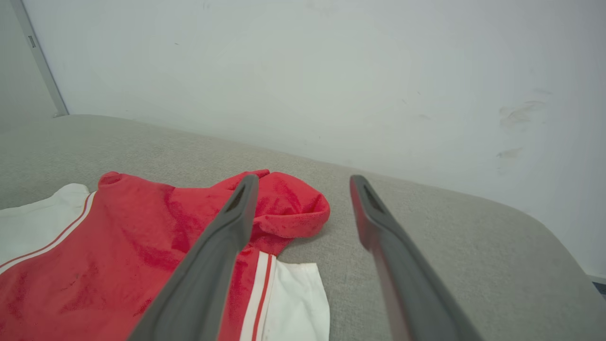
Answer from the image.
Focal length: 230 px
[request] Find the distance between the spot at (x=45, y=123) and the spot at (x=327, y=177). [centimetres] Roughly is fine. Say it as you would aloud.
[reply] Sixty-seven centimetres.
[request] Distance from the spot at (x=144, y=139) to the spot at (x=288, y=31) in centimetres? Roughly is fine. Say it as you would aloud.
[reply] Thirty-nine centimetres.
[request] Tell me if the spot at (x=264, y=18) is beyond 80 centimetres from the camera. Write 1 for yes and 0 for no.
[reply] 0
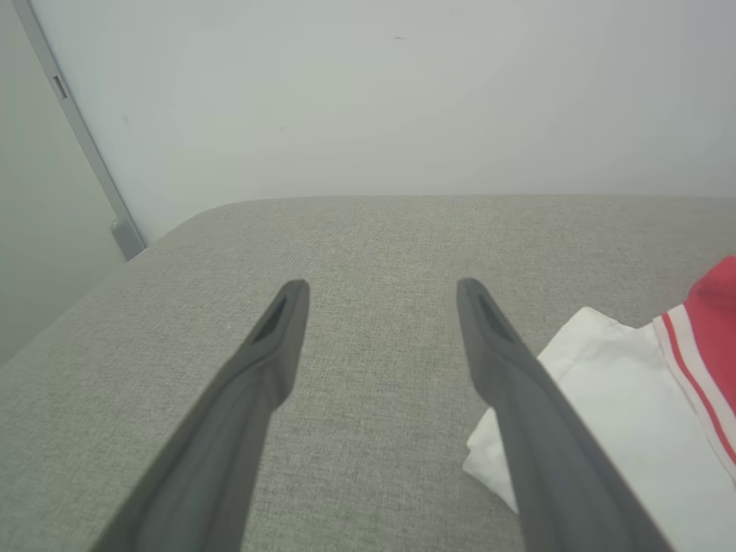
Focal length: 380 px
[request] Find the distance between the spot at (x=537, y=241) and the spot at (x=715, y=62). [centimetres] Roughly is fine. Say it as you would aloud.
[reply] Forty-three centimetres.
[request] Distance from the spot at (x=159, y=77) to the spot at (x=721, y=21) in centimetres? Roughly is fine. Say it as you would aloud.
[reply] Eighty-five centimetres.
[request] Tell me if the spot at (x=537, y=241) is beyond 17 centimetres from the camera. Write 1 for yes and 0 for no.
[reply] 1
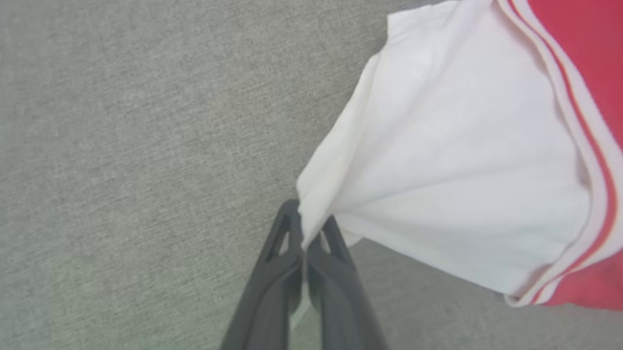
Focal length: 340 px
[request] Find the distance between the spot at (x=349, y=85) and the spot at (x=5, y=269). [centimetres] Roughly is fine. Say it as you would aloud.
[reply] Eighteen centimetres.
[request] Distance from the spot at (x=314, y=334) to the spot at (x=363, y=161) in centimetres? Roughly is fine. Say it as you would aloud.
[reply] Seven centimetres.
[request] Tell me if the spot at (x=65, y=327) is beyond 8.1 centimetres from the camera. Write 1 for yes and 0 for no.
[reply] 1
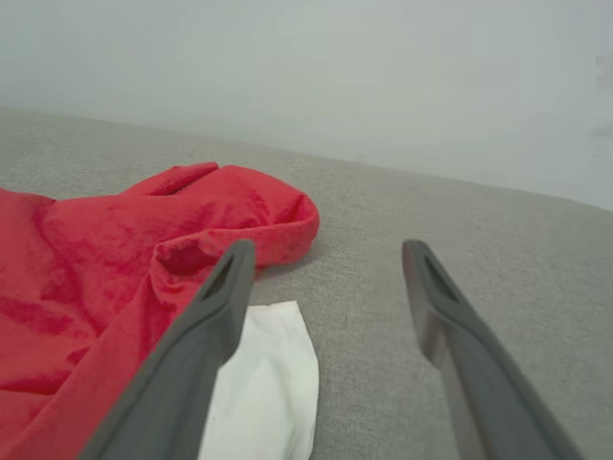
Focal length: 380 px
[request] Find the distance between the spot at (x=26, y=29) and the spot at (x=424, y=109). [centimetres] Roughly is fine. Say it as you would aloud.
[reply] Sixty-eight centimetres.
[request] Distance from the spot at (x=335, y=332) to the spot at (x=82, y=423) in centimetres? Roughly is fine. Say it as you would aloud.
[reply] Fourteen centimetres.
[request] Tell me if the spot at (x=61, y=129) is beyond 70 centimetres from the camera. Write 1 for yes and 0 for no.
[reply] 0
